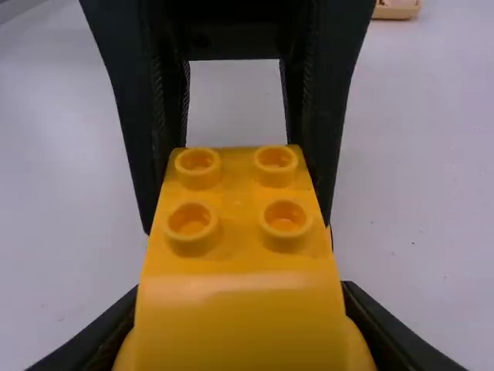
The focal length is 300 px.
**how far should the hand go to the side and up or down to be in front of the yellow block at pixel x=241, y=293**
Left 2 millimeters, up 39 millimeters

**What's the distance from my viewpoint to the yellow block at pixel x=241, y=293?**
46 millimeters

